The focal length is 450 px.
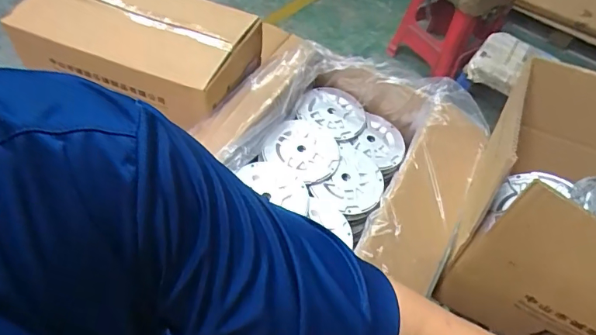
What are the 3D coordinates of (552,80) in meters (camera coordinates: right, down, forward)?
(0.355, -0.122, 0.629)

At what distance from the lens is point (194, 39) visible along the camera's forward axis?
0.848 meters

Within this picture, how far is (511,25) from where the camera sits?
2061 millimetres

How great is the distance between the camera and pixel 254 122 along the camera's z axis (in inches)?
29.90

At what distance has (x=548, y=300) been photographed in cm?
58.9

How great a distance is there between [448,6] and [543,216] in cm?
137.8

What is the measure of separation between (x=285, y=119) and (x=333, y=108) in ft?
0.418

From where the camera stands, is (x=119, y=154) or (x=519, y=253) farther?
(x=519, y=253)

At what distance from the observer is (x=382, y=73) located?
826 millimetres

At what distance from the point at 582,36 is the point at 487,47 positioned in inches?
26.67

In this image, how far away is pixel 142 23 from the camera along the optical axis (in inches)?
35.20

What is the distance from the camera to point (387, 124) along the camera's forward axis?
910 millimetres

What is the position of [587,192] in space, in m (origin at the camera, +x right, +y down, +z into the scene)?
(0.352, 0.031, 0.549)

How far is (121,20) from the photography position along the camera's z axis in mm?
888

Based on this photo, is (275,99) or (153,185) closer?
(153,185)

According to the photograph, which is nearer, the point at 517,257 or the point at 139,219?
the point at 139,219

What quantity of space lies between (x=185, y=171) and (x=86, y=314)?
0.078 meters

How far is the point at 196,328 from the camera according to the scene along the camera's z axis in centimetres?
24.1

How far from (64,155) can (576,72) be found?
651mm

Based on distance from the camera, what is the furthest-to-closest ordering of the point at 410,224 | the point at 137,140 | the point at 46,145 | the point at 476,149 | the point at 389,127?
the point at 389,127 > the point at 476,149 > the point at 410,224 > the point at 137,140 > the point at 46,145

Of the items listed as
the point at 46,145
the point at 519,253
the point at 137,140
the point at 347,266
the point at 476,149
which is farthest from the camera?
the point at 476,149

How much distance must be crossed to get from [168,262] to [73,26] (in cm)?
83.1

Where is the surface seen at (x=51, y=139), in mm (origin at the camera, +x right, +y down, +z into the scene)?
(-107, -12, 191)
